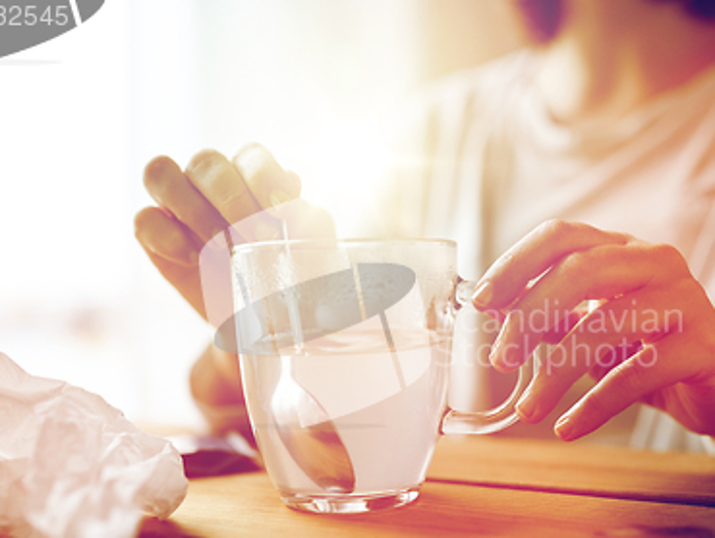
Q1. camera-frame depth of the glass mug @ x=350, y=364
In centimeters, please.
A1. 27.3 cm

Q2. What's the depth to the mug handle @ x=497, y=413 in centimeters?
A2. 30.5 cm

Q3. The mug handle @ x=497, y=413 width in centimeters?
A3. 3.4 cm

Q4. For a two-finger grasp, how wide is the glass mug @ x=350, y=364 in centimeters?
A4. 9.9 cm

